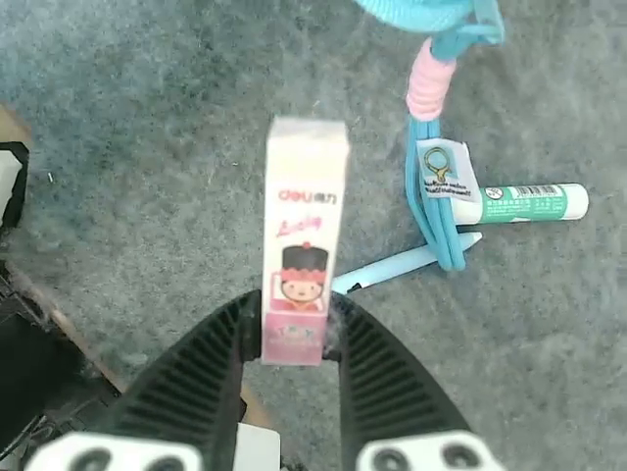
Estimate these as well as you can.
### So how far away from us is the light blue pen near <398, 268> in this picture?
24.3 cm.

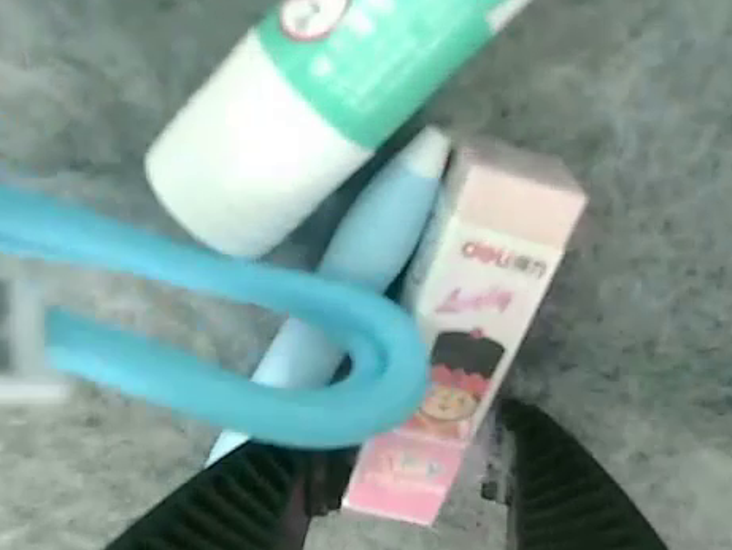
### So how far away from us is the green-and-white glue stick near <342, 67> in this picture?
8.3 cm.

